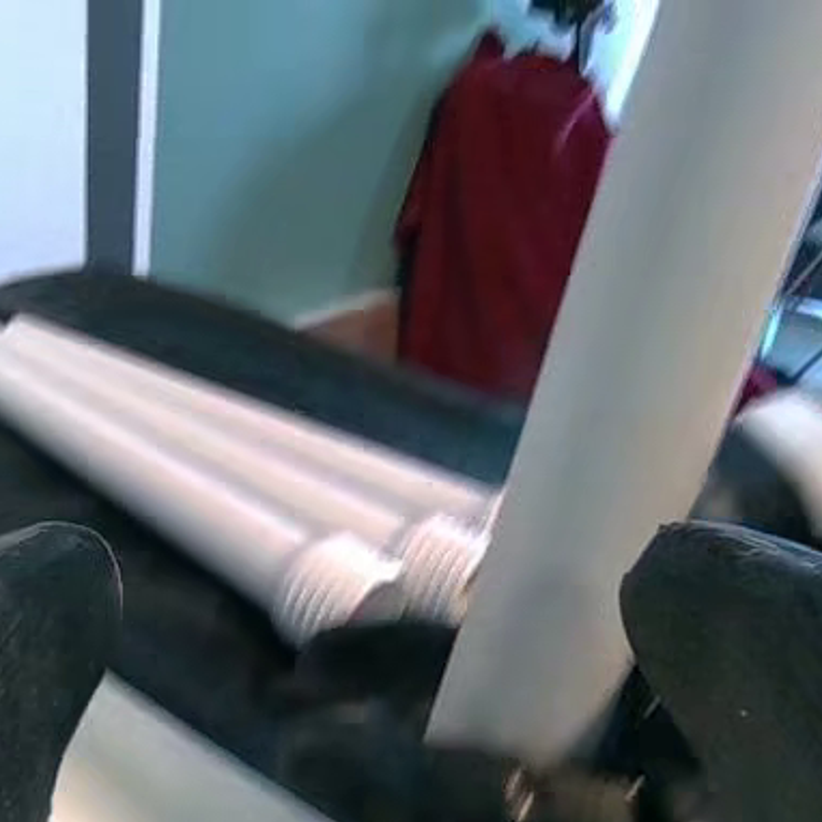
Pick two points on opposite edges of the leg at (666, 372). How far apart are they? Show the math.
Actual size ≈ 3.3 cm
Opposite edges: (553, 331), (733, 397)
Size in pixels = √((733 - 553)² + (397 - 331)²) = 192 px
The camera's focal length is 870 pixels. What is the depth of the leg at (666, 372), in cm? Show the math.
Depth = focal length · actual size / size in pixels = 870 · 3.3 / 192 = 15.0 cm
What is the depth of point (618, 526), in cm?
15.6
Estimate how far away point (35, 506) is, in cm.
39.8
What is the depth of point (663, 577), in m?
0.095
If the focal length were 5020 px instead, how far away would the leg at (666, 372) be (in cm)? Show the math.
Depth = focal length · actual size / size in pixels = 5020 · 3.3 / 192 = 86.3 cm
